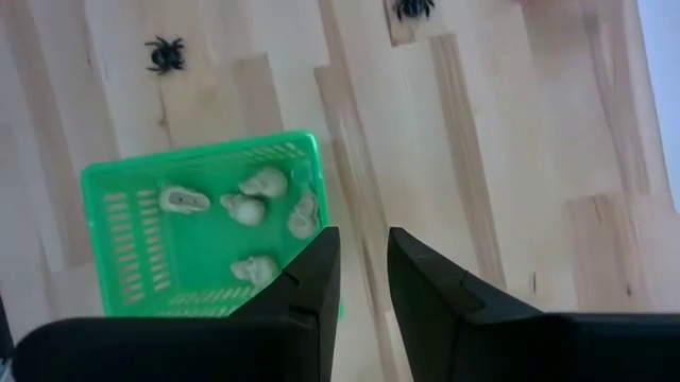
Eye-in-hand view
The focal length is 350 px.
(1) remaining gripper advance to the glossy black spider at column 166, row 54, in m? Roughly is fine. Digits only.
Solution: 0.18
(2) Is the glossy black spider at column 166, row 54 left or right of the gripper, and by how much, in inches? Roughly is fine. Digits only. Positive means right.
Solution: -5
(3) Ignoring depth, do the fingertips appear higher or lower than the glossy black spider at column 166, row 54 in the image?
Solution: Lower.
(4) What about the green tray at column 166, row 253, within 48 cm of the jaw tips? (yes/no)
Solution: Yes.
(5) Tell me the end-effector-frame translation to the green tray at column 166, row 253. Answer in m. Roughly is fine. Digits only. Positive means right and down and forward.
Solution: (-0.14, 0.08, 0.13)
